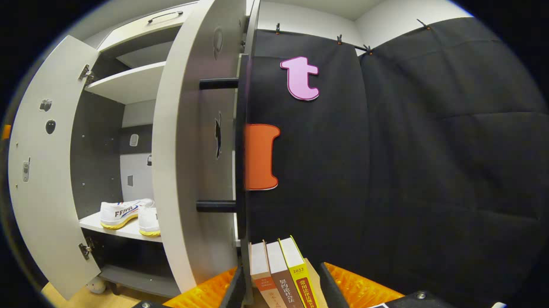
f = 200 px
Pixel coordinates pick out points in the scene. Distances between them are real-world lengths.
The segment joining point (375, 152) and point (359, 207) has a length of 32.0cm.
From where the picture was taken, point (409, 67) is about 69.2cm away.
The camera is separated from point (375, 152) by 84.2cm.
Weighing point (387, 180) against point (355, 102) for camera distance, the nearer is point (387, 180).
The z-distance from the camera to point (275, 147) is 83.7cm.
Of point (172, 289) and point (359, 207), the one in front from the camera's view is point (172, 289).
